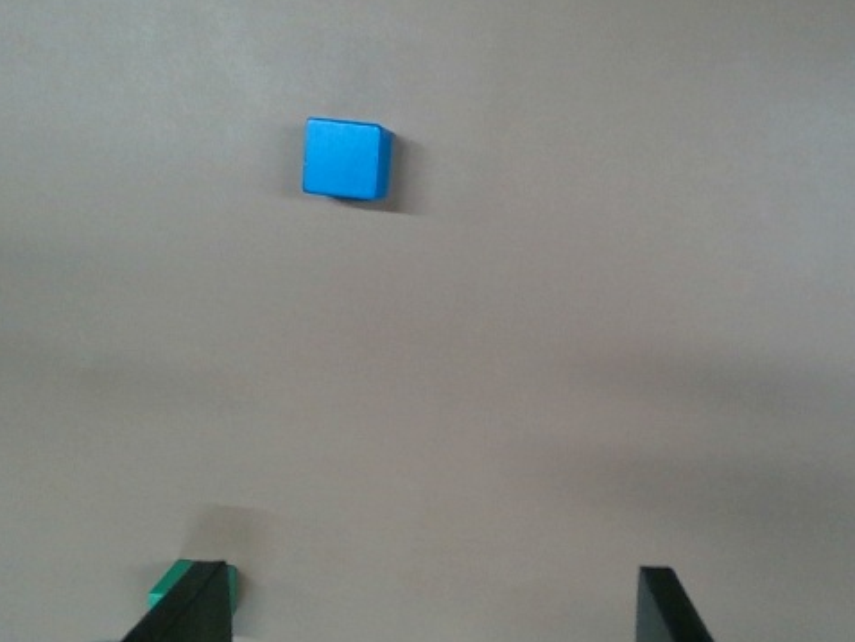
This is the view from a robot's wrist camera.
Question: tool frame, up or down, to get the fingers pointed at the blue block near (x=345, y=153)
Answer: up

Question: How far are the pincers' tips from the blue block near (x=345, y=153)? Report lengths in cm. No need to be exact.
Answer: 35

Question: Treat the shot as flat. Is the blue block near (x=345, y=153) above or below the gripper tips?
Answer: above

